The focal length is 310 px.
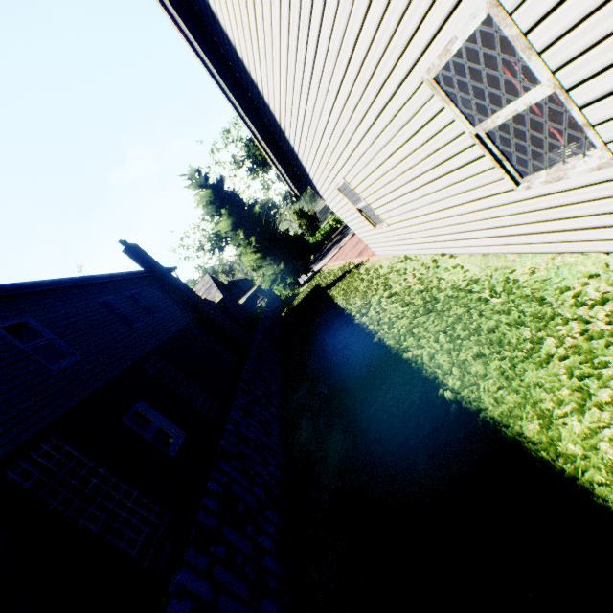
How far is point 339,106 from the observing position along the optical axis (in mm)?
4676

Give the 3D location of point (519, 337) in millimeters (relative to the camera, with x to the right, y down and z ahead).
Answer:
(2167, 317, 3117)

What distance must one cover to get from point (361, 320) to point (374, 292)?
0.96 m

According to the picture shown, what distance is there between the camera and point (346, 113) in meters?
4.69

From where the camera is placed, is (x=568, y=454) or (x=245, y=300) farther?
(x=245, y=300)

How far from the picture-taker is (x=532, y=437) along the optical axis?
7.88 ft

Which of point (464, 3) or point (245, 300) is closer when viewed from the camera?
point (464, 3)

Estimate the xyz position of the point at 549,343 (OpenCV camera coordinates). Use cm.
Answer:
(229, 35, 289)

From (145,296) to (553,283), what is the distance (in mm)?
14649

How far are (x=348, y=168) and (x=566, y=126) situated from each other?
404 centimetres

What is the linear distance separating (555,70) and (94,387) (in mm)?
9641

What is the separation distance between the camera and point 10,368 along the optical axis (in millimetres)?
6383

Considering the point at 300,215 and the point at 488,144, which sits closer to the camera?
the point at 488,144

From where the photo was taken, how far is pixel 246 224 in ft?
87.7

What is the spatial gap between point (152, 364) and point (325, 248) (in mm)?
35299

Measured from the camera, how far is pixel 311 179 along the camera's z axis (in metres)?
9.01

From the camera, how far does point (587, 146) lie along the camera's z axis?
281 centimetres

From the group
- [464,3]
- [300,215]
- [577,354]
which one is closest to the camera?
[464,3]

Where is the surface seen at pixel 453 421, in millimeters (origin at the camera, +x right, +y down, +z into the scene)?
(1423, 1117, 2967)

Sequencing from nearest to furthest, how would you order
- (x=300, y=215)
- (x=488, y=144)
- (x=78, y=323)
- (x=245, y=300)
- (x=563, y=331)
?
(x=563, y=331), (x=488, y=144), (x=78, y=323), (x=300, y=215), (x=245, y=300)

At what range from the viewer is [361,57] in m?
3.49

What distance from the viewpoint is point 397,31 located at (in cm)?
287

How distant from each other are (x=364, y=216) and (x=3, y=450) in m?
8.70
